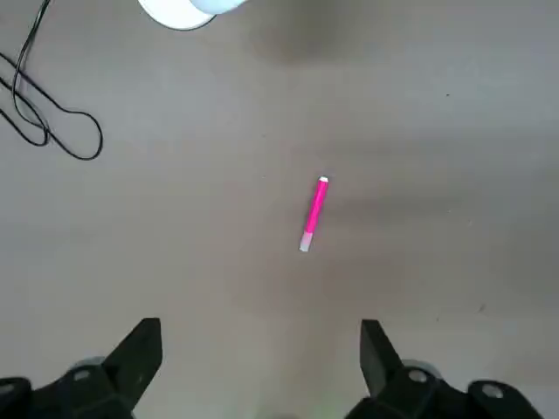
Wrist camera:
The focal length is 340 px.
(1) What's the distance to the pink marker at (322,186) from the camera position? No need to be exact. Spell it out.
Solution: fifty-six centimetres
